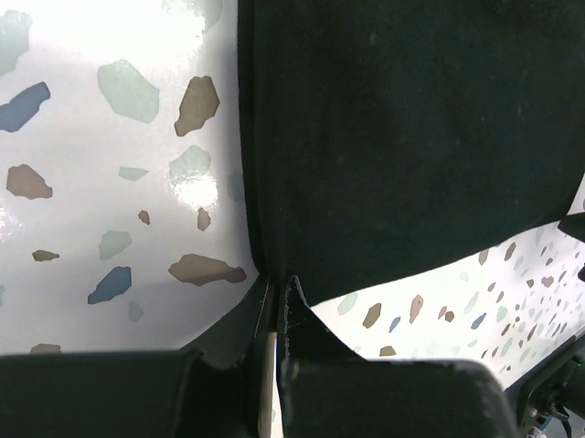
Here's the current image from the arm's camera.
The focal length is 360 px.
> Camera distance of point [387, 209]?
About 165 mm from the camera.
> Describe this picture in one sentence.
A dark gripper is at the edge of a dark piece of fabric lying on a shiny white surface with a terrazzo pattern of brown, blue and pale green flecks.
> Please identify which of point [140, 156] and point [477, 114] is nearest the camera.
Closer: point [140, 156]
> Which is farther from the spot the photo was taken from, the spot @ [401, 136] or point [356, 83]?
The spot @ [401, 136] is further away.
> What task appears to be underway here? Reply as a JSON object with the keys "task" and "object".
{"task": "gripping or folding fabric", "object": "dark cloth"}
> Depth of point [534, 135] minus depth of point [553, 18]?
Around 27 mm deeper.
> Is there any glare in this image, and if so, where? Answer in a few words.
Yes, bright glare on the left side.
